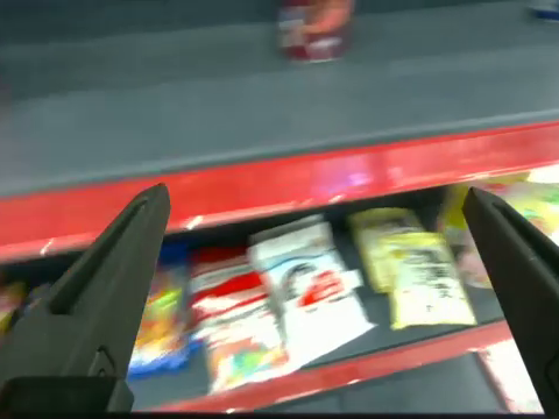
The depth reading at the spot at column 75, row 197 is 26.4 centimetres.
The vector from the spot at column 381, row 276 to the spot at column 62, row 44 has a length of 59.3 centimetres.
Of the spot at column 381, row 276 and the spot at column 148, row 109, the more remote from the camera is the spot at column 381, row 276.
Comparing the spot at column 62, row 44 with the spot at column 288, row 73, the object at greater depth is the spot at column 62, row 44.
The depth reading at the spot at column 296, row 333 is 60.6 centimetres.
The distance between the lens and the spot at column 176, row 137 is 30.4 centimetres.
